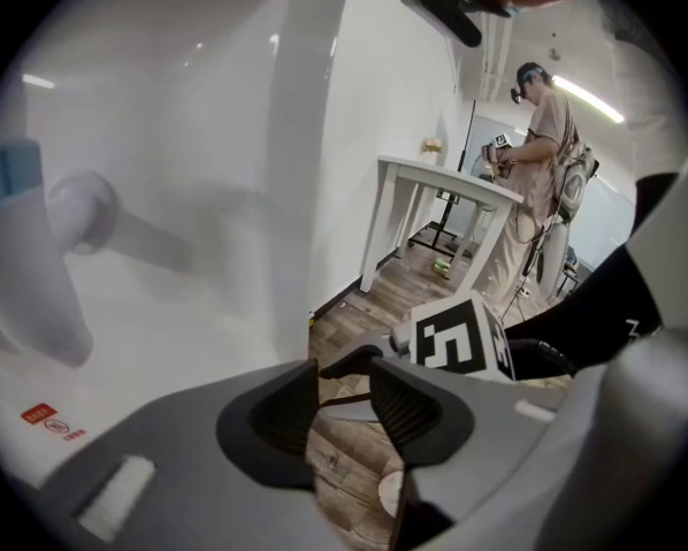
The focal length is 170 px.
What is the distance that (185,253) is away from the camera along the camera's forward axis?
5.4 cm

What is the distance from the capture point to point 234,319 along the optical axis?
9.0cm

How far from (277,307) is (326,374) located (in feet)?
0.458

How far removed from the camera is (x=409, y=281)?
127.2cm

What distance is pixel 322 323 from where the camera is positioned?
818 mm

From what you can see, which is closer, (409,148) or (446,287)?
(409,148)

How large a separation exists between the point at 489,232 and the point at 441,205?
2.705 meters

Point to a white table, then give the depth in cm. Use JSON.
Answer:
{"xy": [455, 181], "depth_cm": 56.2}

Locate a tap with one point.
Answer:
[83,213]

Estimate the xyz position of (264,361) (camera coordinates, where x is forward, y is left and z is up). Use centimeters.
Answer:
(12.6, 6.6, -7.2)

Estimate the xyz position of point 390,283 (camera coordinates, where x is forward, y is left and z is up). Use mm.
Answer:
(1203, -330, -57)

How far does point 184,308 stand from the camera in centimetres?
6.8

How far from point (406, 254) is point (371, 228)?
93.4cm

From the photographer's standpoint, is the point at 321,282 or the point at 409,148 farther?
the point at 409,148

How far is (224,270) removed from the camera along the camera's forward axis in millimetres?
70

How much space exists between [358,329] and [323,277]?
0.320 metres

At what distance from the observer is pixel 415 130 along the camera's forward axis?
33.93 inches

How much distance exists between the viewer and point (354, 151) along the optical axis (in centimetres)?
52.4

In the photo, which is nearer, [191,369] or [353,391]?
[191,369]
